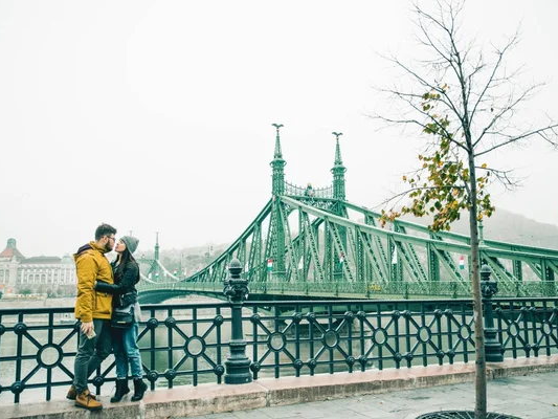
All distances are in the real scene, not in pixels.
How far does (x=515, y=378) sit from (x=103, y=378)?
16.9 ft

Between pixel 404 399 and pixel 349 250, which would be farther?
pixel 349 250

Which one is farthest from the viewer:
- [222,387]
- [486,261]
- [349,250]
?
[349,250]

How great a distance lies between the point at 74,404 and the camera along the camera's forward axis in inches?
174

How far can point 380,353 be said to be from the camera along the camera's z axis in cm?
589

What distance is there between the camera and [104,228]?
467 cm

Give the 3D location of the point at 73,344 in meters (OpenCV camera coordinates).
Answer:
(-15.35, 10.07, 35.45)

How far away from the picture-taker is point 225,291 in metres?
5.57

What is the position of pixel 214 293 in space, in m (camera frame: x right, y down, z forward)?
(-4.98, 6.48, 36.42)

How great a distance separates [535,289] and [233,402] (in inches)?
583

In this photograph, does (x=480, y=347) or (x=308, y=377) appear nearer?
(x=480, y=347)

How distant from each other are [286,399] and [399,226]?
26212mm

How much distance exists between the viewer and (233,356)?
5.50 metres

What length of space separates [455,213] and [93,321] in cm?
358

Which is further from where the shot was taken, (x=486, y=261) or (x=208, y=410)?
(x=486, y=261)

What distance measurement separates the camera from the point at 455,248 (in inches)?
721

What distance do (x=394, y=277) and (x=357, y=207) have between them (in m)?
13.9

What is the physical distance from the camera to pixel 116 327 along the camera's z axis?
4522mm

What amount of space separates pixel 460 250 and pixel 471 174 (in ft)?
48.5

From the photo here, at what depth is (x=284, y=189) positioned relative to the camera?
131ft

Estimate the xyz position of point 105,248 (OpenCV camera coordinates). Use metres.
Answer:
(-1.69, 0.38, 4.61)

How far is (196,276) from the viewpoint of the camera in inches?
1996

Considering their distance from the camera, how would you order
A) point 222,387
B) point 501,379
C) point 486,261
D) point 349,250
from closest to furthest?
point 222,387, point 501,379, point 486,261, point 349,250
